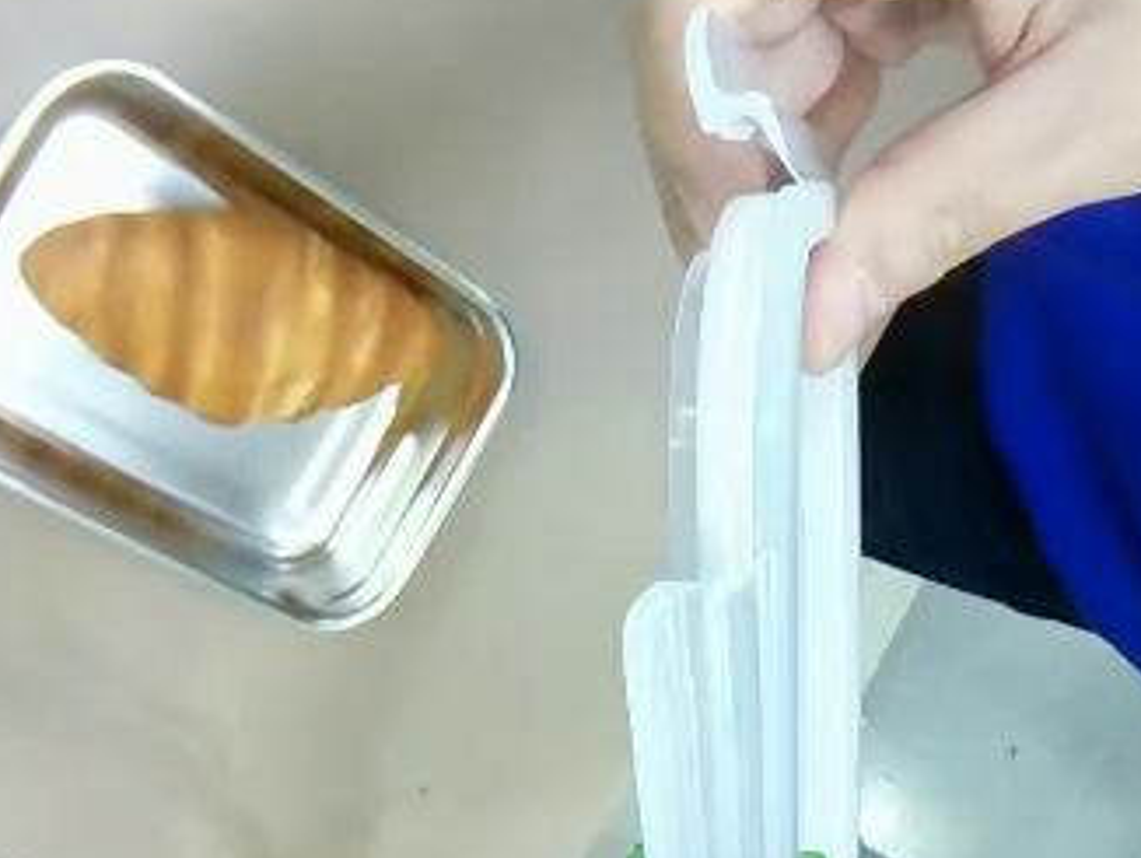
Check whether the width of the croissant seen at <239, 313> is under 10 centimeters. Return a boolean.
True
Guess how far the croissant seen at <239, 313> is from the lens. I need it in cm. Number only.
37.9
